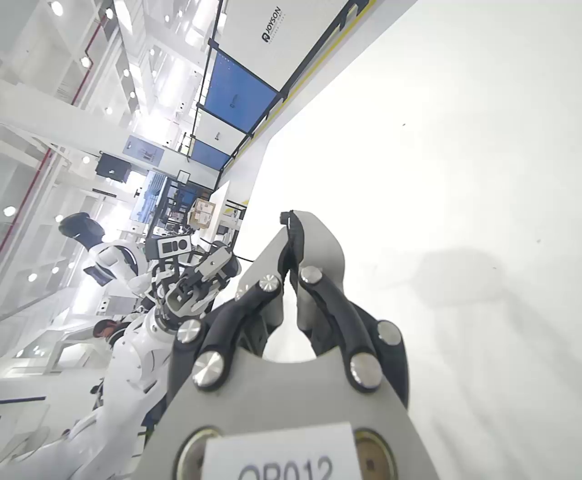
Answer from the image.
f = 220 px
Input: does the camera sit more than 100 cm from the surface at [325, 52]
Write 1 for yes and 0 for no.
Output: 1
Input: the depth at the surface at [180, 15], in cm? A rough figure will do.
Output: 410 cm
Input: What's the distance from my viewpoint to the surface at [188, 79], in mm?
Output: 4717 mm
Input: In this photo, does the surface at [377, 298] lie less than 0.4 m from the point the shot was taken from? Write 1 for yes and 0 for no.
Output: 1
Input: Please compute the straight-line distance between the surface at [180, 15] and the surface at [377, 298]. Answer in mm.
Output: 6341 mm
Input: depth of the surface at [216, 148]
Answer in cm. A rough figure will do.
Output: 435 cm
